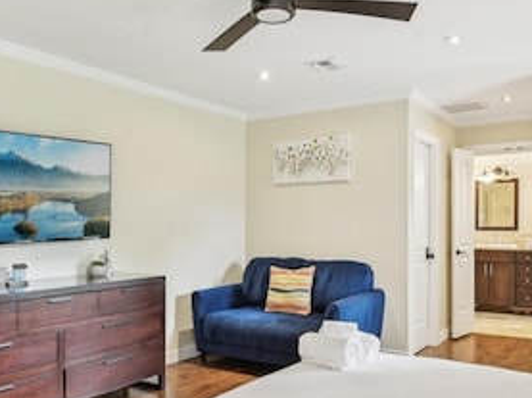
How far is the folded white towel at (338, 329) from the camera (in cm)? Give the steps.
Edge pixels: (320, 327), (359, 330)
Actual size ≈ 18.3 cm
Apparent size = √((359 − 320)² + (330 − 327)²) = 39 px
Focal length ≈ 550 px
Distance from the camera = focal length × actual size ÷ apparent size = 550 × 18.3 ÷ 39 = 258.1 cm
